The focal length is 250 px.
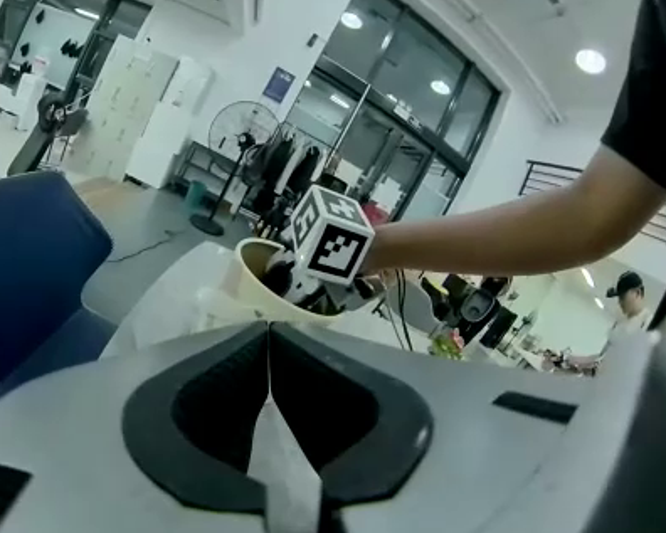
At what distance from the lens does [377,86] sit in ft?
11.628

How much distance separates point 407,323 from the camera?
1926 mm

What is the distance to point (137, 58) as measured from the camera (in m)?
1.700

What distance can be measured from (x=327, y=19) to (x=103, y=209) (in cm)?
380.6

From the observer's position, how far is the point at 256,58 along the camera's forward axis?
8.238 ft

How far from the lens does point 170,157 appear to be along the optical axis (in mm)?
2376

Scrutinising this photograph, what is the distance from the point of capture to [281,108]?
294.1 cm

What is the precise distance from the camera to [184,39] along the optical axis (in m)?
2.049

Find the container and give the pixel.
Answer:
[251, 271]

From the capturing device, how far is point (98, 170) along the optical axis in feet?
7.026

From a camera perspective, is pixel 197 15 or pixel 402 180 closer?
pixel 197 15

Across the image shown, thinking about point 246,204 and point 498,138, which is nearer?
point 246,204

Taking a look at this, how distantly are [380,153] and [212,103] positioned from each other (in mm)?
2790

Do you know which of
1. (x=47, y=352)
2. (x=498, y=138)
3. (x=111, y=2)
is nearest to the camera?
(x=47, y=352)

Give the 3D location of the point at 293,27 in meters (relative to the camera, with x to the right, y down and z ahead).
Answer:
(-0.353, -3.207, 2.472)

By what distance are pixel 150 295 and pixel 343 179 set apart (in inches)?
155.25

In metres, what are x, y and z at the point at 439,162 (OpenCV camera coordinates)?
(2.088, -1.847, 4.539)

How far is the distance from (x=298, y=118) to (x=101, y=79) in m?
2.797
